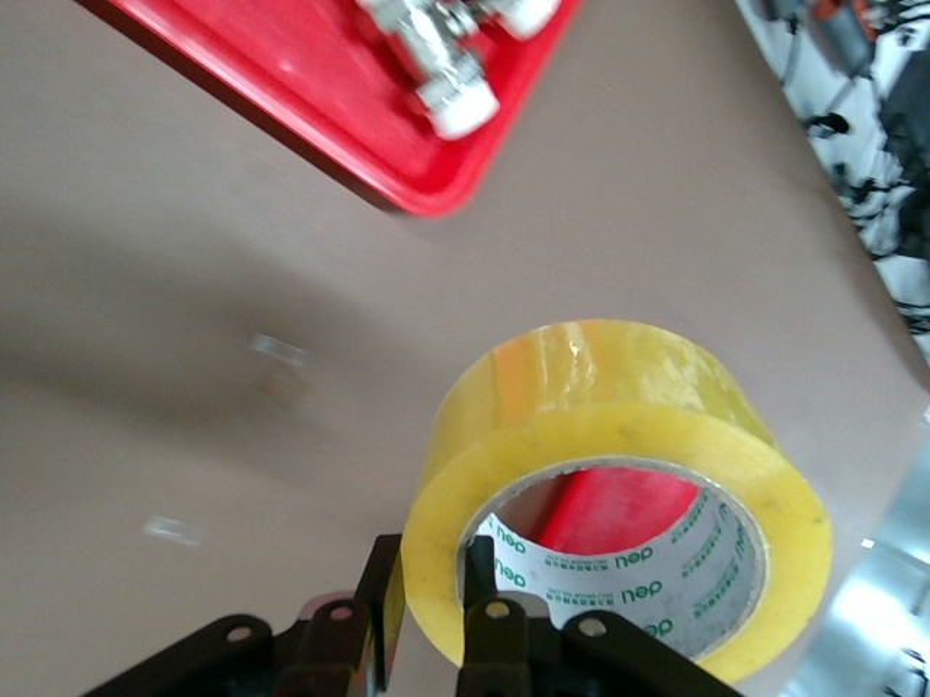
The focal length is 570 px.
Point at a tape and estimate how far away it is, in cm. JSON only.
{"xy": [596, 395], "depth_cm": 11.8}
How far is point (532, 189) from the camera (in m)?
0.42
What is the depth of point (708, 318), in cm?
57.3
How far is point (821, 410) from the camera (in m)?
0.76
